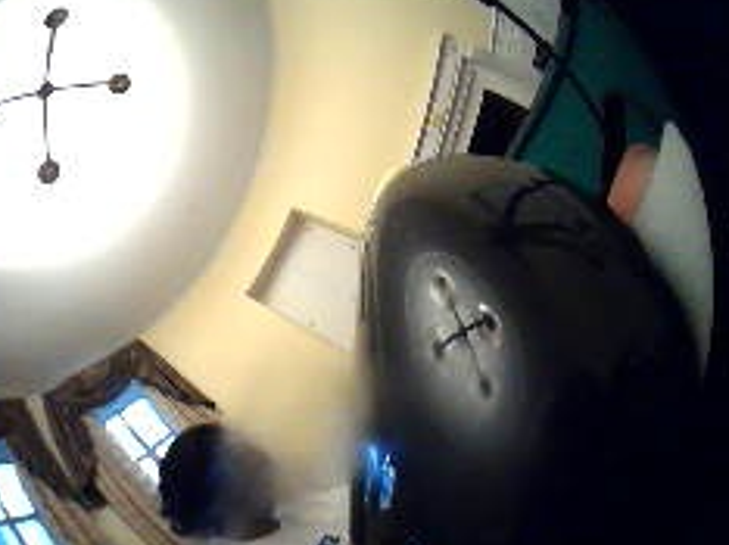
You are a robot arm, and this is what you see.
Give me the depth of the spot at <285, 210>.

About 3.48 m from the camera.

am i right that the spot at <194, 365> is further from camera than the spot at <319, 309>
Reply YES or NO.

NO

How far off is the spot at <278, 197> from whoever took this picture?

The depth is 3.55 m.

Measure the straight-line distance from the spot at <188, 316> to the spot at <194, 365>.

Straight line: 0.77 m.

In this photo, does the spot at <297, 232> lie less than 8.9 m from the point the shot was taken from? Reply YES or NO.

YES

